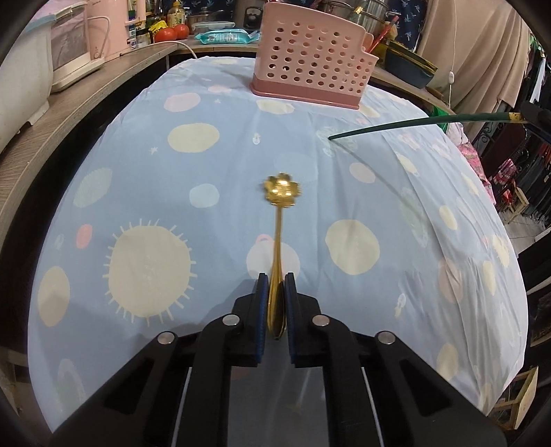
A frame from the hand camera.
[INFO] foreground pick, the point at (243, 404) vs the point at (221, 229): The point at (243, 404).
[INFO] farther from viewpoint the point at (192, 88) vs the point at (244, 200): The point at (192, 88).
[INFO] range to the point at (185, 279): 117 mm.
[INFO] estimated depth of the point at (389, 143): 253 mm.
